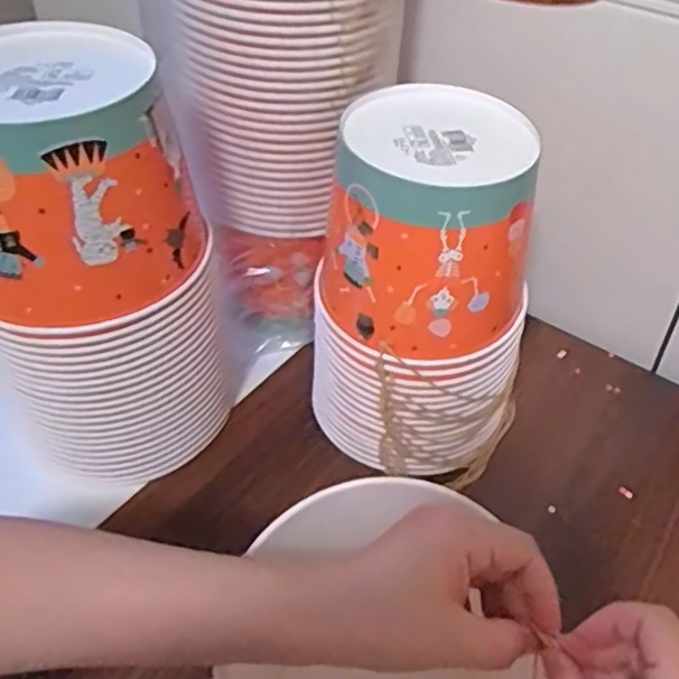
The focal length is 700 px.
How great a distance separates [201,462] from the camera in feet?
1.925

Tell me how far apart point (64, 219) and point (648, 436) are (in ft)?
1.583

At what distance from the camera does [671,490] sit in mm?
557

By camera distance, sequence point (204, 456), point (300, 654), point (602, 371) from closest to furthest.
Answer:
point (300, 654) → point (204, 456) → point (602, 371)

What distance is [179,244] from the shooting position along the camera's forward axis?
462mm

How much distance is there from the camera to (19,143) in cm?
37.3

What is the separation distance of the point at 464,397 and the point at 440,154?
18.0 centimetres

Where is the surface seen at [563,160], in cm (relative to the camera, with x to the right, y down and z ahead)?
(20.5, -16.4, 61.1)

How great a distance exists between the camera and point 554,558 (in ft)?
1.716

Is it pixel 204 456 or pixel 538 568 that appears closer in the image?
pixel 538 568

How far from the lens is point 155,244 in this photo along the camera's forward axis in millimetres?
444

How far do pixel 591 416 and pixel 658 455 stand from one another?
0.064m

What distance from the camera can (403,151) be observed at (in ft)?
1.437

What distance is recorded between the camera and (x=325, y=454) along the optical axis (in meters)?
0.587

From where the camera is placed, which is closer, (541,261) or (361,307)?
(361,307)

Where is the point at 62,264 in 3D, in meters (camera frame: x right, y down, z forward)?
(-0.156, -0.045, 0.422)

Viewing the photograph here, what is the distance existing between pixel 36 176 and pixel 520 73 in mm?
399

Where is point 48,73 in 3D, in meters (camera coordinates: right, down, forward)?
(-0.169, -0.158, 0.424)

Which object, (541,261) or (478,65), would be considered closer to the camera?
(478,65)

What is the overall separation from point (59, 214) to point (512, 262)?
0.270 metres

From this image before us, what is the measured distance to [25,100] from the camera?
0.403m

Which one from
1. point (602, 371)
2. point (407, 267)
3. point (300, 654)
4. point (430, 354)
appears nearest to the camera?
point (300, 654)

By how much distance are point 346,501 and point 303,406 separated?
0.688 feet
